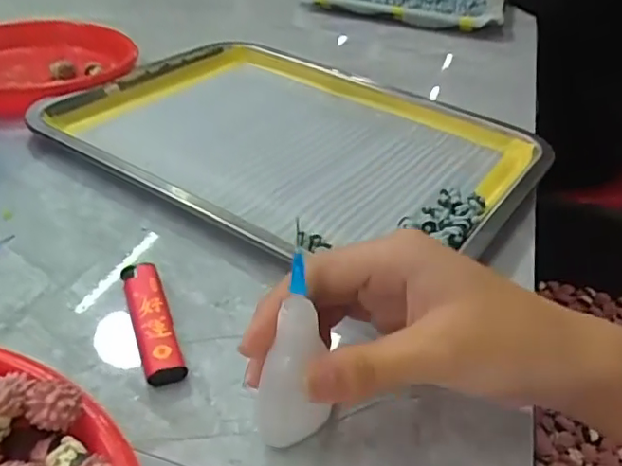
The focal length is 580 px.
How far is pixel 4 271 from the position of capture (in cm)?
31.9

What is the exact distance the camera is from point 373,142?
474 millimetres

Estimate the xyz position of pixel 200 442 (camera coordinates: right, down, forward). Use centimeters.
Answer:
(-4.6, 8.8, 24.3)

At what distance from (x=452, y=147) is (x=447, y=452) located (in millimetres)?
291

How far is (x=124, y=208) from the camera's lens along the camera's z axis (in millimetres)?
372

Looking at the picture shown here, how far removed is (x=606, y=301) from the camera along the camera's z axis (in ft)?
2.302

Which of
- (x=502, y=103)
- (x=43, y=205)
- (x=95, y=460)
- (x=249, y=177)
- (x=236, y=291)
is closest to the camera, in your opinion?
(x=95, y=460)

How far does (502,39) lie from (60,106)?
570 millimetres

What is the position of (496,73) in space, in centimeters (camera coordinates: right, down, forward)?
(24.9, -21.4, 77.6)

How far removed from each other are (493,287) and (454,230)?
131 mm

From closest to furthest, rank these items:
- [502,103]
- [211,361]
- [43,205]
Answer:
[211,361] < [43,205] < [502,103]

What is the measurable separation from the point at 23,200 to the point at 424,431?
286mm

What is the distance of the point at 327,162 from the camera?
439 millimetres

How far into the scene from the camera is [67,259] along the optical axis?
0.331 metres

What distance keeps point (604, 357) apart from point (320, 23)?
0.608 m

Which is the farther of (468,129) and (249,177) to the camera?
(468,129)

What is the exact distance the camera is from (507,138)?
1.569 feet

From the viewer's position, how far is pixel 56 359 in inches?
10.78

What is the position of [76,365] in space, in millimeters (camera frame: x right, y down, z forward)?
(-110, 62, 272)

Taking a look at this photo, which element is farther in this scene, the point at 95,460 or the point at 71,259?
the point at 71,259

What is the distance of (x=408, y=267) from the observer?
22.4 cm

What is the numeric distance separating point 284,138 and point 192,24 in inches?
18.63
